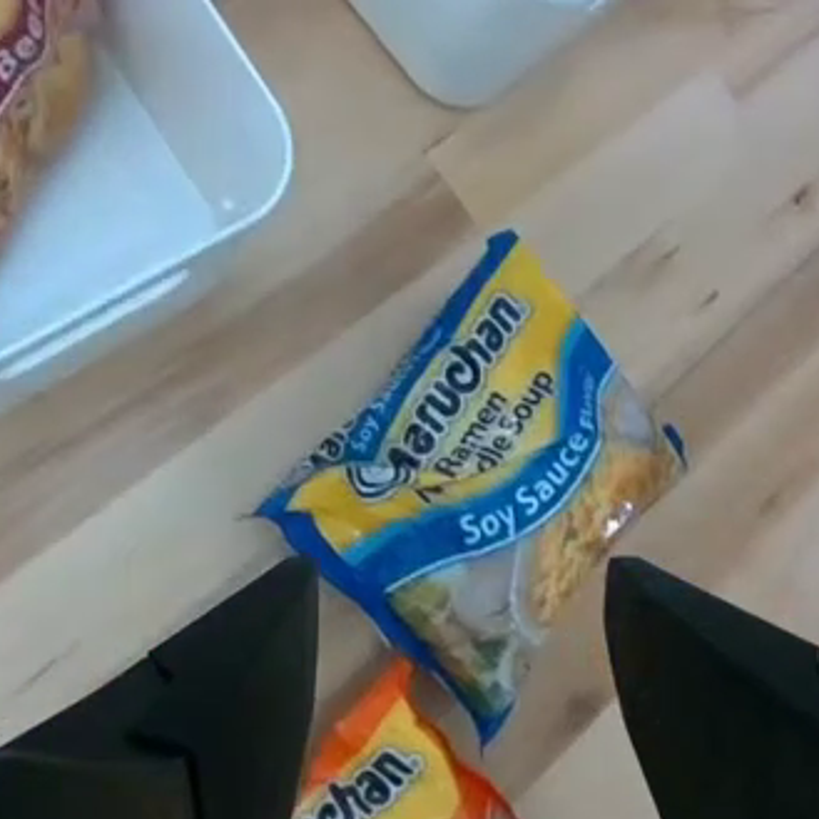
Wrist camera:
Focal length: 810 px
- Sideways, where's the blue packet compared to the fingertips? In centimetres, please. Use a full sentence.
- Measured sideways from the fingers, the position of the blue packet is 1.7 cm to the right.
- Would a 9 cm advance of the TCP along its approach vector fall short of the blue packet? Return a boolean.
- true
